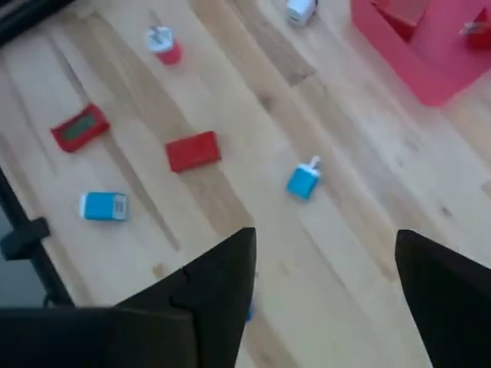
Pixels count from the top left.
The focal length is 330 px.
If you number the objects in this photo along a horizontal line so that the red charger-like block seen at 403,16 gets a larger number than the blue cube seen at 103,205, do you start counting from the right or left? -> Left
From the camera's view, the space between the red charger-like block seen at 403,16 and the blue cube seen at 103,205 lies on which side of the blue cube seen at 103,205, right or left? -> Right
